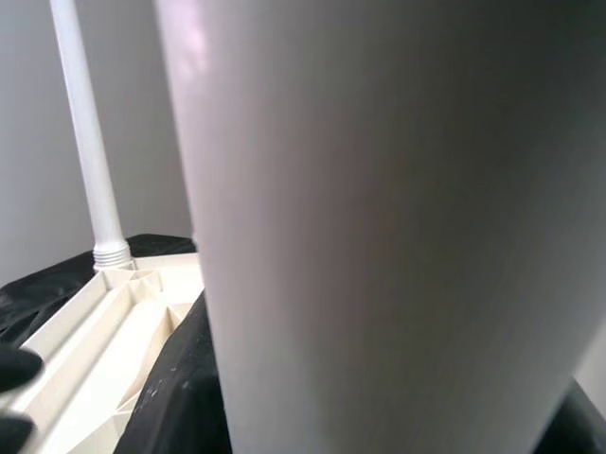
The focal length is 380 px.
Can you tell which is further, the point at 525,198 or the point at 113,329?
the point at 113,329

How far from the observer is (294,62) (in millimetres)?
41

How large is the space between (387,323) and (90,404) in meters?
0.358

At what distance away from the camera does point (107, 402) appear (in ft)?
1.052

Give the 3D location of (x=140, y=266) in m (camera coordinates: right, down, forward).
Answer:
(-0.254, 0.068, 0.596)

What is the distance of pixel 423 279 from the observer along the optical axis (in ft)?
0.155

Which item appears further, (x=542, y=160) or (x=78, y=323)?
(x=78, y=323)

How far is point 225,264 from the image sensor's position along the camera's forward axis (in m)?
0.055

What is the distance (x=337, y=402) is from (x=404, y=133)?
0.126 ft

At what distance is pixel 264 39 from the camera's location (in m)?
0.041

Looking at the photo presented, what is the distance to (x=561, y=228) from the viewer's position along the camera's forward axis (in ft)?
0.155

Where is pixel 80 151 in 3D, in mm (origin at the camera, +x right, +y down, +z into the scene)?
(-320, -102, 545)

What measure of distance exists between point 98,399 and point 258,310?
34.9 centimetres

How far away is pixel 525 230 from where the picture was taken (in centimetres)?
4.6

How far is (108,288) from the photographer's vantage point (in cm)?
54.4

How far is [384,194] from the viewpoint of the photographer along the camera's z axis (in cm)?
4.4

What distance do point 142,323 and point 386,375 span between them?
18.18 inches

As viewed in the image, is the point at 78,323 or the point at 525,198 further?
the point at 78,323

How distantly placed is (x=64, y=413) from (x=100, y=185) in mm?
338

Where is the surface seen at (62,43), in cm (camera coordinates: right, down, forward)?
(-32.3, -24.2, 51.2)
